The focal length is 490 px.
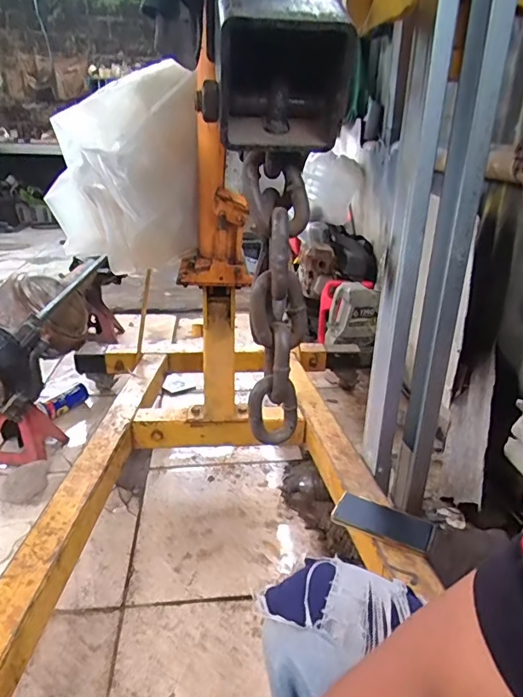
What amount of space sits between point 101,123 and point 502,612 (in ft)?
2.995

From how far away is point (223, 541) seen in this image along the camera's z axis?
3.372 ft

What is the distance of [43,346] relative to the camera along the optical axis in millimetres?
971

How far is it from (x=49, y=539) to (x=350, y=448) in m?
0.605

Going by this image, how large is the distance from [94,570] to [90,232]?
26.15 inches

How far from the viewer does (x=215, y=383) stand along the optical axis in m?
1.154

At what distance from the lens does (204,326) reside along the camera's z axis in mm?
1119

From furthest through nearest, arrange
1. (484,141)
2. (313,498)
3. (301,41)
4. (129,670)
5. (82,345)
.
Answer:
(82,345) → (313,498) → (129,670) → (484,141) → (301,41)

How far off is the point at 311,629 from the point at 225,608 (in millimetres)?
538

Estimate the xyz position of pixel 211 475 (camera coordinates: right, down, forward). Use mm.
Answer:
(-126, 321, 1234)

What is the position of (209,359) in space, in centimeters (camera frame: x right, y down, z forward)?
(-12.3, 2.5, 113.9)

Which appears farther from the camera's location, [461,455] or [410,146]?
[461,455]

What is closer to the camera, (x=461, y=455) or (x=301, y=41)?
(x=301, y=41)

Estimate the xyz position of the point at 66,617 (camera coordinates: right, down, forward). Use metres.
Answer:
(-0.344, 0.472, 0.855)

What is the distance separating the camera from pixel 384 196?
1.725 metres

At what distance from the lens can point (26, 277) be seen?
130.6 cm

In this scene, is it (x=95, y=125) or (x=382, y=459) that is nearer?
(x=95, y=125)

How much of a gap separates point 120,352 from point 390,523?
0.966 metres

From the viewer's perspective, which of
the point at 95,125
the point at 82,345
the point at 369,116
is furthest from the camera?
the point at 369,116

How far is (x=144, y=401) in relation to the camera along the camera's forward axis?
1.285 m

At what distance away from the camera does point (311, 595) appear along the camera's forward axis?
0.428 meters

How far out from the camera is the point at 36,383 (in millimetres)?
1034

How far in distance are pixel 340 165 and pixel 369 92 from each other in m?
0.272
